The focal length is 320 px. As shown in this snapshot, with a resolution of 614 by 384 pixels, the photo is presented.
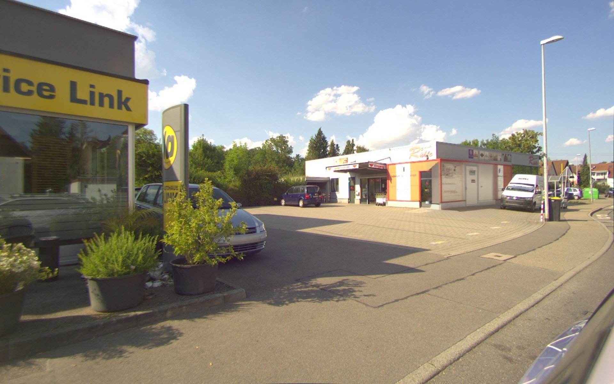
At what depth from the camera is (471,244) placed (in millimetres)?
8331

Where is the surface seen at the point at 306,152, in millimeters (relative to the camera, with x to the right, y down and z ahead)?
(648, -5984, 55506)

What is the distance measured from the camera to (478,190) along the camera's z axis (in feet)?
83.8

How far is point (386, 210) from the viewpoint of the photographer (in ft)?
64.6

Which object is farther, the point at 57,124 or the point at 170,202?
the point at 57,124

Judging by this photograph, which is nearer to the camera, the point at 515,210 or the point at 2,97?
the point at 2,97

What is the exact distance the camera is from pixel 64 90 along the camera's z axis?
5488mm

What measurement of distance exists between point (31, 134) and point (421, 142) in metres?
22.3

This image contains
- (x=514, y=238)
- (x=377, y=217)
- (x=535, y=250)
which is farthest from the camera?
(x=377, y=217)

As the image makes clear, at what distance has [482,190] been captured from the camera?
25732 millimetres

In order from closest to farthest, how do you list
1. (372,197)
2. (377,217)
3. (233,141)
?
(377,217) → (233,141) → (372,197)

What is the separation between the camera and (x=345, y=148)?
5894 cm

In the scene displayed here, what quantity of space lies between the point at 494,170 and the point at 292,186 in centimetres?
1554

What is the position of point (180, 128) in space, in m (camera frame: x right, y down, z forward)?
(-1.87, -0.88, 4.85)

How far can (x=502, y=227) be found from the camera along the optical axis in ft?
38.8

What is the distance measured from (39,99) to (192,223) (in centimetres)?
366

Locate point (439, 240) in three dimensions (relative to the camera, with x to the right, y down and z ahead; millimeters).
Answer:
(3880, 1418, 9025)

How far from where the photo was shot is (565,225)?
12374mm

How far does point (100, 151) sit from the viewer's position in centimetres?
595

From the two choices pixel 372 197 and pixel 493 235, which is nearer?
pixel 493 235

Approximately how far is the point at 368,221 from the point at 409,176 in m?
10.7

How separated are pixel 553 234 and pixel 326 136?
4818cm

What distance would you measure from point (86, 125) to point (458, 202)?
21284 millimetres
